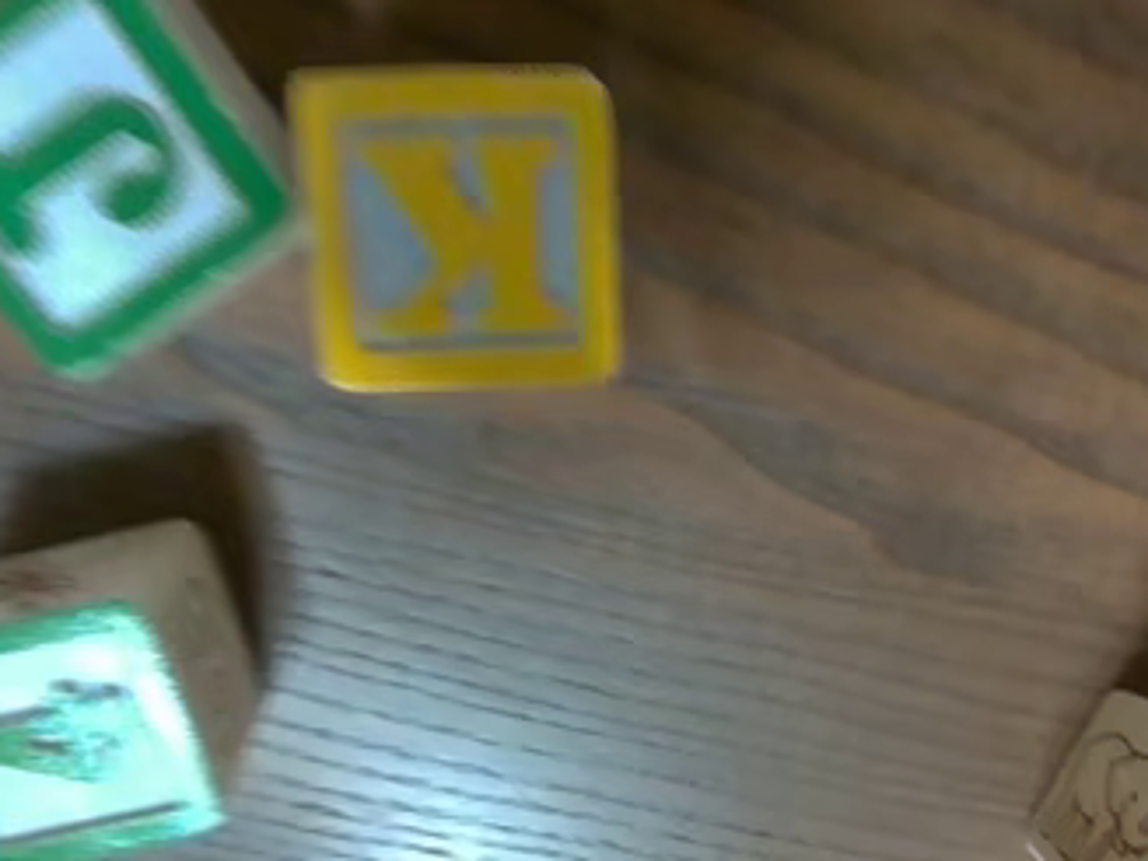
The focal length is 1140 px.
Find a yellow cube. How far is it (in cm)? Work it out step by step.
Position in the image: (460, 159)
Endpoints: (451, 69), (462, 387)
Size in pixels = √((462 − 451)² + (387 − 69)²) = 318 px
Physical size ≈ 3.0 cm
Depth = focal length × physical size ÷ size in pixels = 1140 × 3.0 ÷ 318 = 10.8 cm
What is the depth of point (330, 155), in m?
0.11
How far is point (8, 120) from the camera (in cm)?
10.5
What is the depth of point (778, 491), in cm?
15.9
